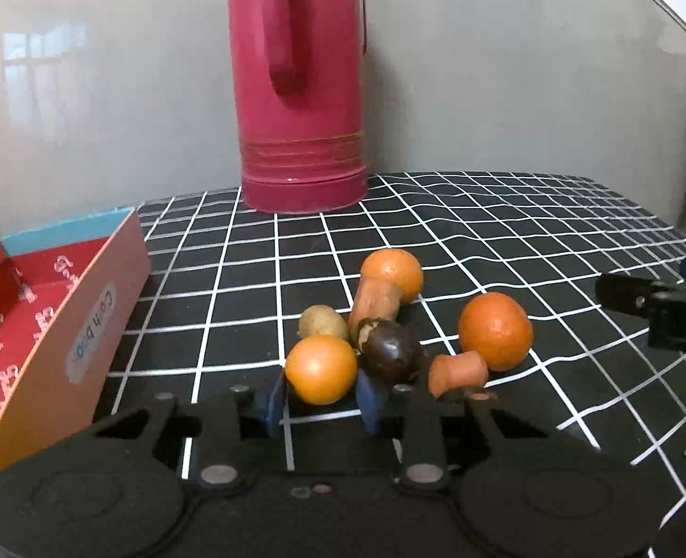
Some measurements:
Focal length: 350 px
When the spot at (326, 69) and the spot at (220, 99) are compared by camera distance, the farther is the spot at (220, 99).
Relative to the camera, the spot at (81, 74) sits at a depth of 33.2 cm.
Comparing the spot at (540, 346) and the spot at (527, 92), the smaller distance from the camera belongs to the spot at (540, 346).
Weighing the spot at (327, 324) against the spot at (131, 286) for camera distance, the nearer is the spot at (327, 324).
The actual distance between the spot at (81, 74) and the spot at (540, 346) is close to 62.3 cm.
